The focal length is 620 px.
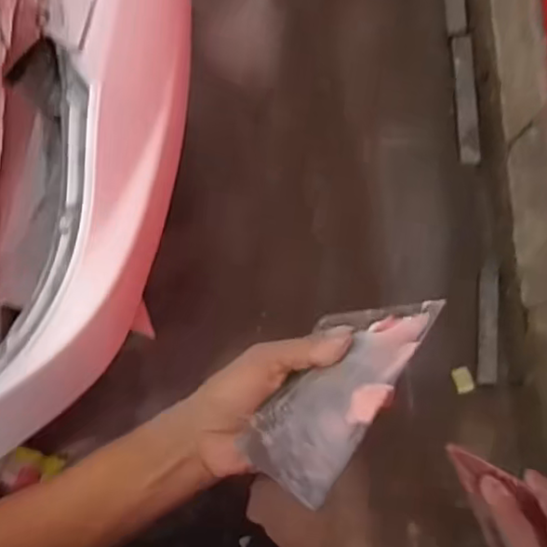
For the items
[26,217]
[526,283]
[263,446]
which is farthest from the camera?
[526,283]

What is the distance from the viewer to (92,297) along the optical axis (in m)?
0.644

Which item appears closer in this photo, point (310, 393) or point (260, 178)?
point (310, 393)

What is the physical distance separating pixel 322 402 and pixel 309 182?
1.350 meters

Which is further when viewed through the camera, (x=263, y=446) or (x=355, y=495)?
(x=355, y=495)

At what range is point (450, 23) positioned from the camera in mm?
1721

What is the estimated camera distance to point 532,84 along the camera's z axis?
4.822 ft

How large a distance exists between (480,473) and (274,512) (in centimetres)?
123.3

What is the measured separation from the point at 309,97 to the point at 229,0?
0.293 metres

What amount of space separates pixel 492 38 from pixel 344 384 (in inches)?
57.72

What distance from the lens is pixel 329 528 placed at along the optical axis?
5.029 ft

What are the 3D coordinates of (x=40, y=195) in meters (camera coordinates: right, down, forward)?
(-0.241, -0.075, 0.704)

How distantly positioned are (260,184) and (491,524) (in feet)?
4.559

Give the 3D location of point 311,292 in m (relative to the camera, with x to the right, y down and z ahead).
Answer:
(0.105, 0.056, 1.672)

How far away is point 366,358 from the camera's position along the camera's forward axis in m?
0.375

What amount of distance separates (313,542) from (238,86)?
1191 millimetres

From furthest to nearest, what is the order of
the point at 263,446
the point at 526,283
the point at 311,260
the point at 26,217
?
the point at 311,260 > the point at 526,283 > the point at 26,217 > the point at 263,446

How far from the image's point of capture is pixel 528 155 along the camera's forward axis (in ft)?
4.724

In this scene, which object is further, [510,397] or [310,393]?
[510,397]

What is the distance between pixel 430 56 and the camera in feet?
5.986

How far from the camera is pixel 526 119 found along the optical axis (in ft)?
4.900

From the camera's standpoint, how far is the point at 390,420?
5.238 ft

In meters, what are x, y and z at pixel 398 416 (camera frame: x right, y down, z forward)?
(0.338, 0.384, 1.599)
